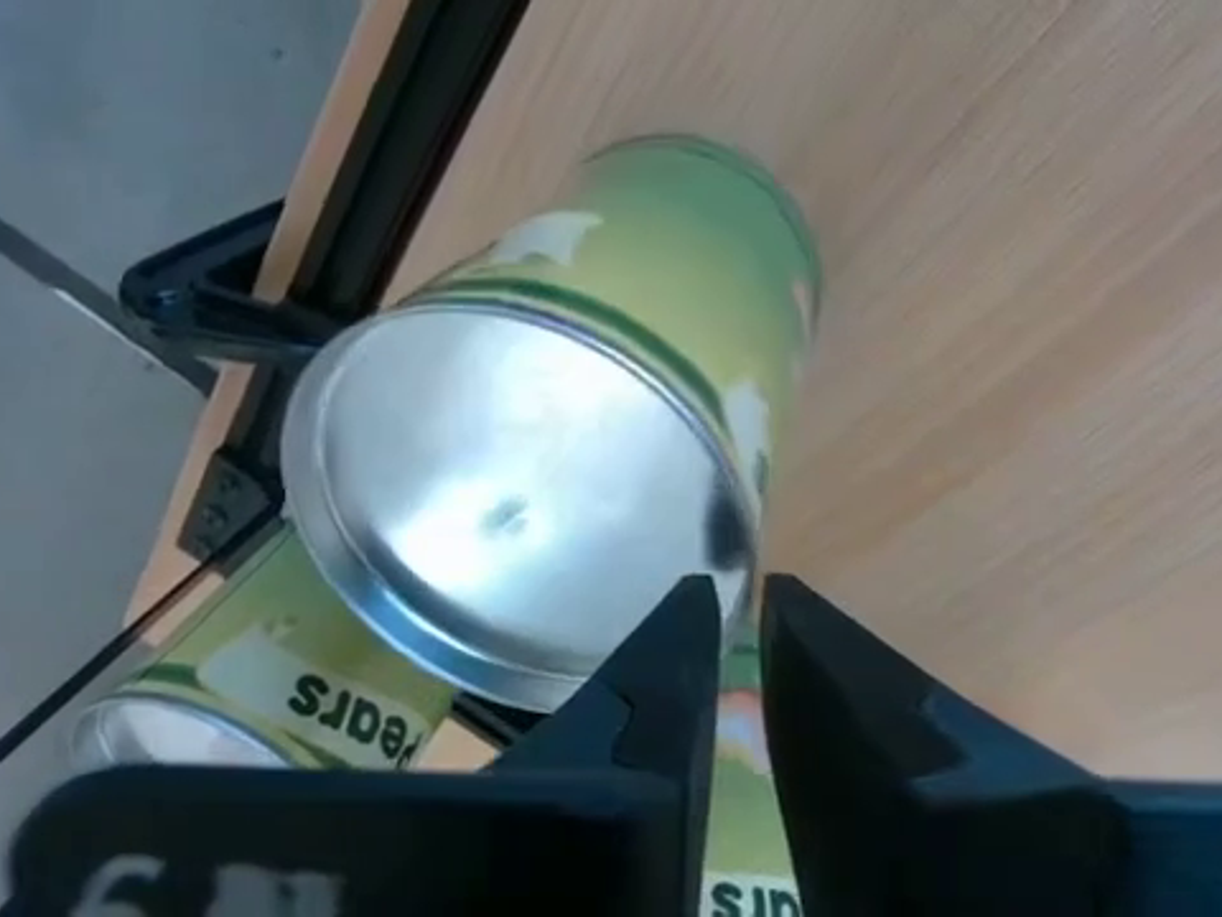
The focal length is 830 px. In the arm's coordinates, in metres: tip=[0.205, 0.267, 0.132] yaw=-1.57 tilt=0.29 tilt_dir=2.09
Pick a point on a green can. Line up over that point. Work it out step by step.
Green can: at (535, 424)
Spot straight below the gripper: (810, 354)
Offset right in the image ≈ -0.029 m
Offset up in the image ≈ 0.021 m, ignoring height (the point only appears below the landing spot because of the viewpoint)
Image right, in the arm's axes = (cos(yaw), sin(yaw)) = (cos(-1.57), sin(-1.57)) = (0.001, -1.000)
Image up, in the arm's axes = (-sin(yaw), cos(yaw)) = (1.000, 0.001)
Move = offset right · image right + offset up · image up = -0.029 · (0.001, -1.000) + 0.021 · (1.000, 0.001) = (0.021, 0.029) m
Target = tip + move = (0.205, 0.267) + (0.021, 0.029) = (0.226, 0.296) m
Distance to move = √(0.021² + 0.029²) = 0.036 m
Lined up before moving (within 0.02 m)? 0.036 ≥ 0.02, so no
